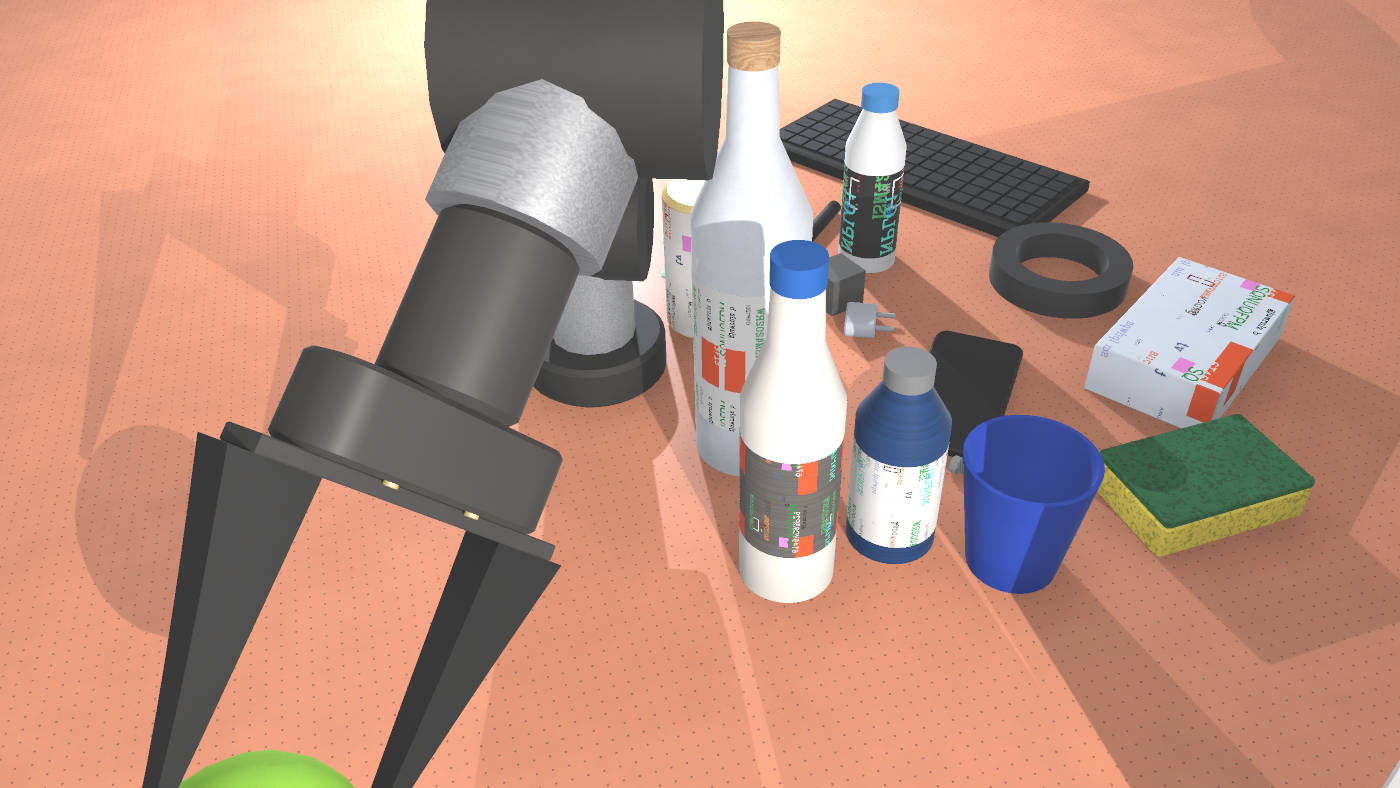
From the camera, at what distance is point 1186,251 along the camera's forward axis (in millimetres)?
1006

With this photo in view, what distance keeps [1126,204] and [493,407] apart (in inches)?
34.33

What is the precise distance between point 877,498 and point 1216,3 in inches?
44.61

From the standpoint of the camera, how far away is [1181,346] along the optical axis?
2.711 feet

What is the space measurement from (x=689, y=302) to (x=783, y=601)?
0.931 feet

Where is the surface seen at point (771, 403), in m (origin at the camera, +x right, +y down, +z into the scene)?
(0.038, 0.005, 0.609)

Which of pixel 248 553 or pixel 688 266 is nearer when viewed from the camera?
pixel 248 553

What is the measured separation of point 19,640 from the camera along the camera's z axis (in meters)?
0.684

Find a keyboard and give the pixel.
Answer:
(943, 172)

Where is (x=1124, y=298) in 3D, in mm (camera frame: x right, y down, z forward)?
(356, -80, 948)

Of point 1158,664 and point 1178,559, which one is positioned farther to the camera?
point 1178,559

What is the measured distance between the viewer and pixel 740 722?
2.065 ft

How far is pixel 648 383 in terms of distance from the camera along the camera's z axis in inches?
33.67

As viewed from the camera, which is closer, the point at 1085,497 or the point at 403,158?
the point at 1085,497

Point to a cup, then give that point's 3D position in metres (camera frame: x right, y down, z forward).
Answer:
[1032,472], at (0.210, 0.050, 0.713)

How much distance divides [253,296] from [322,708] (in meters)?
0.458

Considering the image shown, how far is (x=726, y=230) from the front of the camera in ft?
2.202

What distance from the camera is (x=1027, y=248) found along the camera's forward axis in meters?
0.990

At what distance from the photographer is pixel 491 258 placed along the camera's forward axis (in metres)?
0.363
